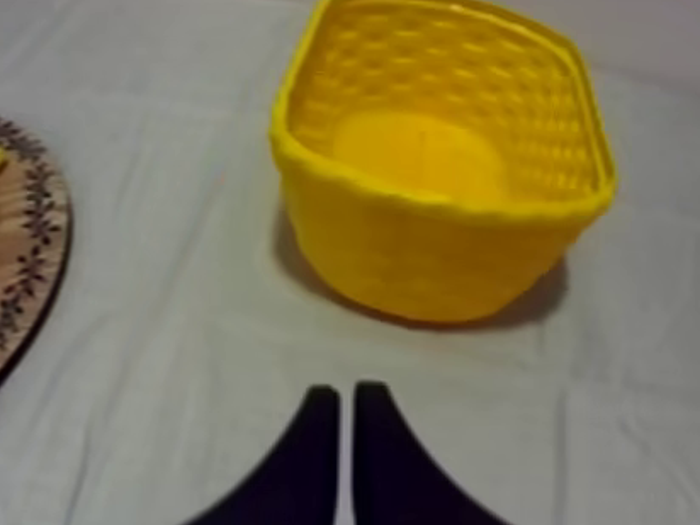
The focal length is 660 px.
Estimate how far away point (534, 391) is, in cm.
36.5
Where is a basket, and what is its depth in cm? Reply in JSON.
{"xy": [442, 158], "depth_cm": 47.4}
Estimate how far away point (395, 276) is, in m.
0.342
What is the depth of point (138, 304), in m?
0.361
